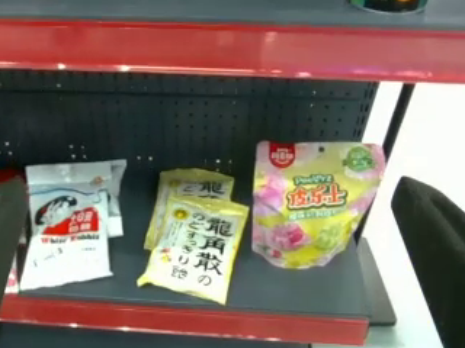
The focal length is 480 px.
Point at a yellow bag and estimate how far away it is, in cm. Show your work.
Location: (192, 258)
Opposite edges: (159, 237), (236, 256)
Apparent size = √((236 − 159)² + (256 − 237)²) = 79 px
Real size ≈ 12.5 cm
Distance = focal length × real size ÷ apparent size = 480 × 12.5 ÷ 79 = 75.9 cm
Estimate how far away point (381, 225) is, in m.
1.459
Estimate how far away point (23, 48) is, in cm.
41.3
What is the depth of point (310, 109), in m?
0.795
